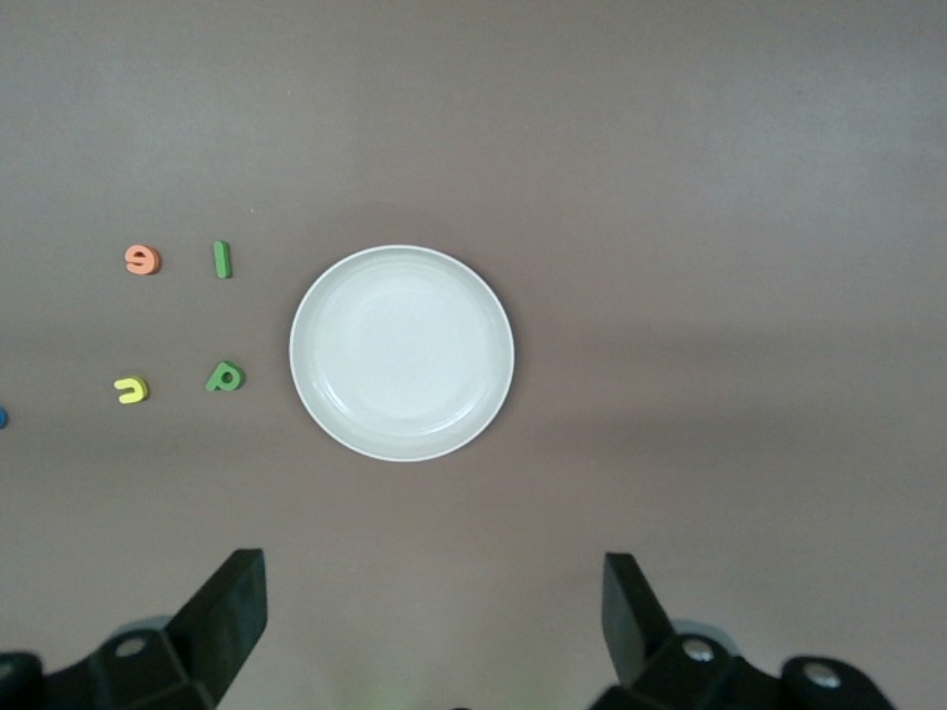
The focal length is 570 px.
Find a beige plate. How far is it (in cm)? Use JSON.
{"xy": [401, 352], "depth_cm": 52.8}
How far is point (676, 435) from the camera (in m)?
0.559
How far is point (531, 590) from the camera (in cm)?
60.0
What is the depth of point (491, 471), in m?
0.565
